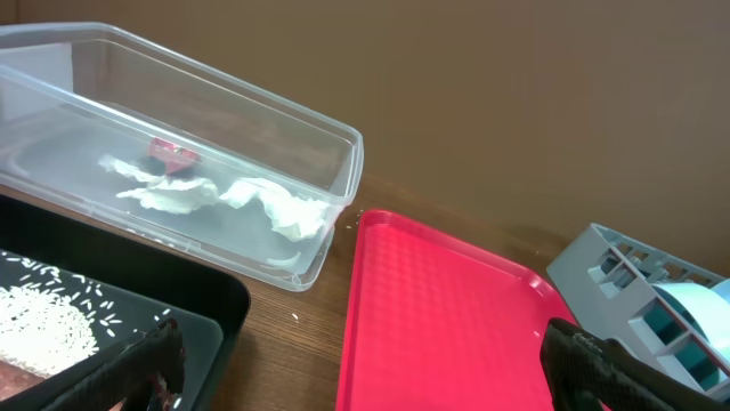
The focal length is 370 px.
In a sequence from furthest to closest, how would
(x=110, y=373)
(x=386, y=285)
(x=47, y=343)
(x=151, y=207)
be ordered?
(x=386, y=285)
(x=151, y=207)
(x=47, y=343)
(x=110, y=373)

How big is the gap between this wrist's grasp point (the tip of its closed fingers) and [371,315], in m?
0.262

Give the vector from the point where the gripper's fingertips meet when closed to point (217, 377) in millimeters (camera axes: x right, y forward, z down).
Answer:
(-92, 134, 72)

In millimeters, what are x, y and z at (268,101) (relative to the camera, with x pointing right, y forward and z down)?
(-113, 430, -123)

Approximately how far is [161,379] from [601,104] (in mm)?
647

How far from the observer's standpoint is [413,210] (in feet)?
1.901

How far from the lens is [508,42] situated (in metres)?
0.522

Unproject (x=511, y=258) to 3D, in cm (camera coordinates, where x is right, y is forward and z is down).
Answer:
(22.8, 57.6, 8.0)

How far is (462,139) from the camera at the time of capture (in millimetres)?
592

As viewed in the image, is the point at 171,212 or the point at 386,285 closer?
the point at 171,212

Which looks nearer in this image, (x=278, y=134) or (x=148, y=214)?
(x=148, y=214)

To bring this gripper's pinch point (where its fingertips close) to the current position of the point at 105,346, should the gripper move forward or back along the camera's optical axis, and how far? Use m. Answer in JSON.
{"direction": "forward", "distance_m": 0.134}

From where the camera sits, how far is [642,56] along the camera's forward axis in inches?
20.23

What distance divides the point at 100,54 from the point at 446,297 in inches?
18.53

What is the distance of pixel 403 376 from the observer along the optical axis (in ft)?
1.004

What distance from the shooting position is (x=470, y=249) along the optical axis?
1.703 ft

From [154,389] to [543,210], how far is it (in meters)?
0.663

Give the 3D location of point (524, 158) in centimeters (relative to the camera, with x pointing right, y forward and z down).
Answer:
(25.7, 59.9, -7.9)

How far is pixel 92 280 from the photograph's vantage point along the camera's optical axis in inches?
10.35

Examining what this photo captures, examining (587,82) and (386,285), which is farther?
(587,82)

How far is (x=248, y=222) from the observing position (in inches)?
12.31

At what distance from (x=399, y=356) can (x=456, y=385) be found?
2.20 inches

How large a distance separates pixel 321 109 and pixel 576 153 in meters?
0.415

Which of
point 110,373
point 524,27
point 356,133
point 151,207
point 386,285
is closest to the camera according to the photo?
point 110,373

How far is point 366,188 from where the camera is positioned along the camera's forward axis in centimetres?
57.1

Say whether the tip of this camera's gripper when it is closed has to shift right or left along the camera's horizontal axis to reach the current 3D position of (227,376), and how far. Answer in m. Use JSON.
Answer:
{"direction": "left", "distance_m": 0.093}

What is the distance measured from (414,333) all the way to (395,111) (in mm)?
351
